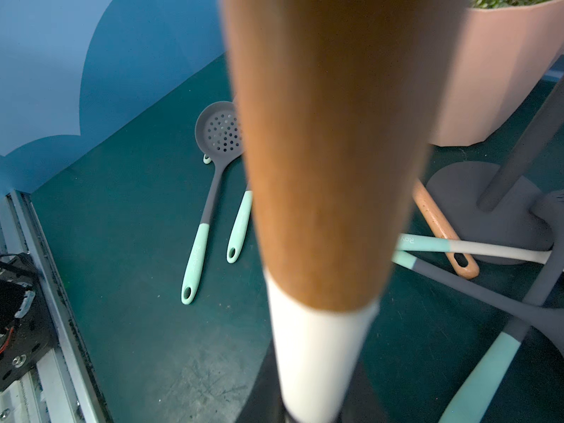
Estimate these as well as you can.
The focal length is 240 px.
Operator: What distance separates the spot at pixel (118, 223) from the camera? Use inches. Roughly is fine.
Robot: Somewhere near 17 in.
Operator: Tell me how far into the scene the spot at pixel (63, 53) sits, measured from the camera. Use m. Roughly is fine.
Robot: About 0.51 m.
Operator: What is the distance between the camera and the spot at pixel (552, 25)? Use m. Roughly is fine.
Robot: 0.18 m.
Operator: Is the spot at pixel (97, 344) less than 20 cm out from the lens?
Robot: No.
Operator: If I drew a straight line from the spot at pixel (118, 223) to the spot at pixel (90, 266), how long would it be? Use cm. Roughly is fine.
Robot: Just about 7 cm.
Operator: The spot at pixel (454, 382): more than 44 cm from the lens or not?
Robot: No.
